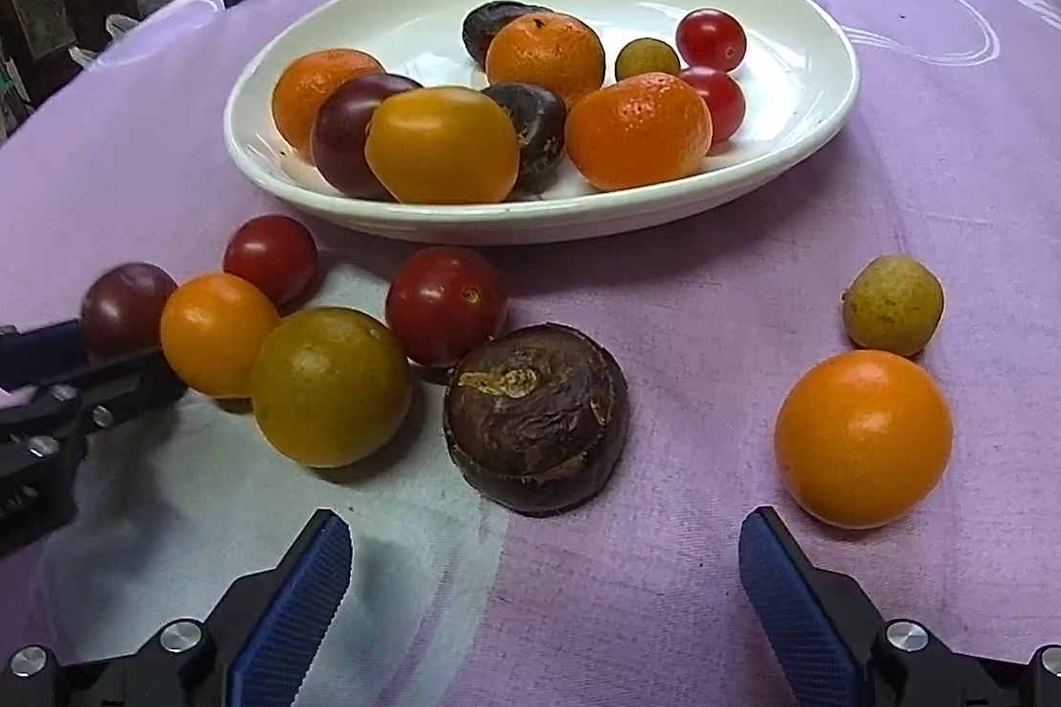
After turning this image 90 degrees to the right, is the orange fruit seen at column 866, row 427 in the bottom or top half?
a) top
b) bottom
b) bottom
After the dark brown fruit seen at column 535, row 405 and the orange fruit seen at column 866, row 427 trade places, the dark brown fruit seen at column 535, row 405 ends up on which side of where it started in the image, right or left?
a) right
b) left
a) right
